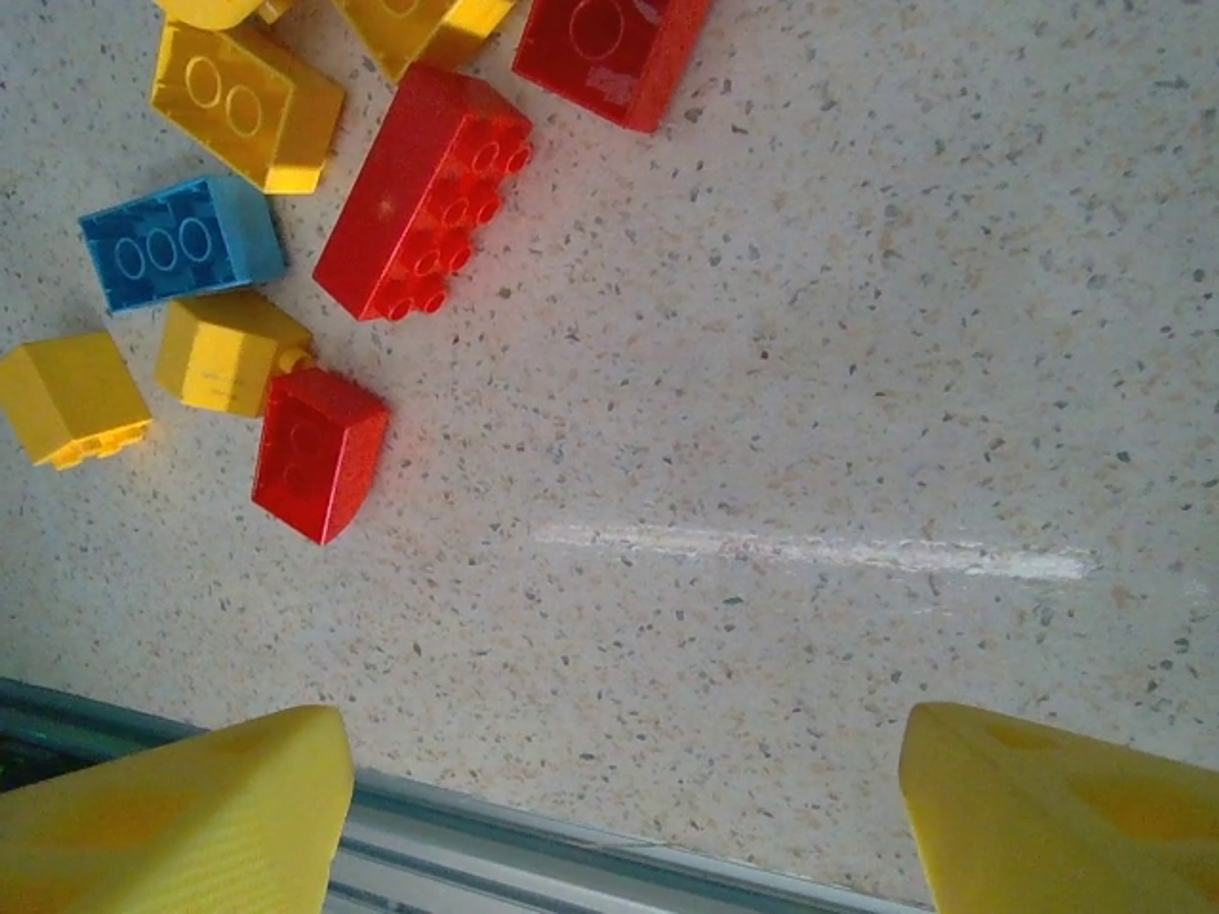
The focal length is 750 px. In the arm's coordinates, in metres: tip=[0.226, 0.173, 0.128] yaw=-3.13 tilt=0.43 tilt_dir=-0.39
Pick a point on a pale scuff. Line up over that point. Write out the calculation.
Pale scuff: at (819, 553)
Going straight down, the gripper lands at: (794, 472)
Offset right in the picture ≈ 0.008 m
Offset up in the picture ≈ -0.022 m
Picture right, in the arm's axes = (cos(yaw), sin(yaw)) = (cos(-3.13), sin(-3.13)) = (-1.000, -0.012)
Picture up, in the arm's axes = (-sin(yaw), cos(yaw)) = (0.012, -1.000)
Move = offset right × picture right + offset up × picture up = 0.008 × (-1.000, -0.012) + (-0.022) × (0.012, -1.000) = (-0.008, 0.022) m
New position = tip + move = (0.226, 0.173) + (-0.008, 0.022) = (0.218, 0.195) m
Distance to move = √((-0.008)² + 0.022²) = 0.023 m
Lined up already (within 0.02 m)? 0.023 ≥ 0.02, so no
